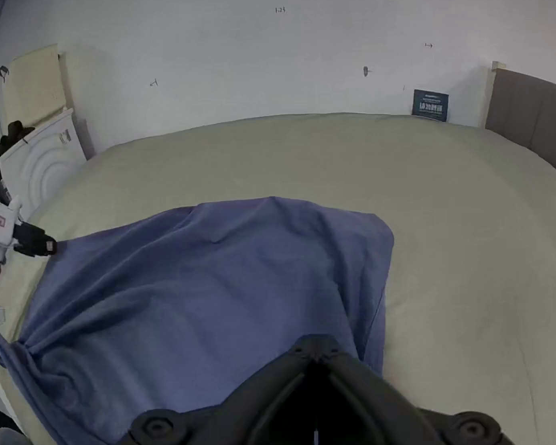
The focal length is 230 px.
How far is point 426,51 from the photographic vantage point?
62.9 cm

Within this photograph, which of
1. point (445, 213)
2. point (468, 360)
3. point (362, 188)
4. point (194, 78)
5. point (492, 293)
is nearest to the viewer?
point (468, 360)

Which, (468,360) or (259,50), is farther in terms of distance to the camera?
(259,50)

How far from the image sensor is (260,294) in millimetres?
203

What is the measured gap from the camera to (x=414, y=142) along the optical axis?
0.513 meters

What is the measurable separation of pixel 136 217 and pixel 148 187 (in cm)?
13.3

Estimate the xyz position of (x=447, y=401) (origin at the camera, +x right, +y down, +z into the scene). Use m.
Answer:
(0.131, 0.148, 0.109)

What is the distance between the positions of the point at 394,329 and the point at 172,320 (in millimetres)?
208

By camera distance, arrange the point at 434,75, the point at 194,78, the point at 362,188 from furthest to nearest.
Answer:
the point at 194,78 → the point at 434,75 → the point at 362,188

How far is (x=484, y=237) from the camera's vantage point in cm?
22.7

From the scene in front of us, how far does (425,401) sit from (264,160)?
491mm

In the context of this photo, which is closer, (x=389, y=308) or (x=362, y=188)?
(x=389, y=308)

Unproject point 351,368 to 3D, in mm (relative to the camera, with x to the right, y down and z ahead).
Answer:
(26, 55, 71)

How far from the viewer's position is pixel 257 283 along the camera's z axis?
0.695ft

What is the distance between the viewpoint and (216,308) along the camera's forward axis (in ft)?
0.652

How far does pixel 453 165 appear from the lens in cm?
38.9

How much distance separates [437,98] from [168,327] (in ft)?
3.800

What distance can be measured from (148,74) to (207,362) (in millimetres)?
1246

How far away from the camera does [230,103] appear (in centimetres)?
92.9

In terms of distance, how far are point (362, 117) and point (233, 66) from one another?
583 mm

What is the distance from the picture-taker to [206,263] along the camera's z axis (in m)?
0.240

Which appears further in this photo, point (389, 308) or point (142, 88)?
point (142, 88)

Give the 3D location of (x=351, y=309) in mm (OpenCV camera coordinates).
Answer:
(61, 74, 177)
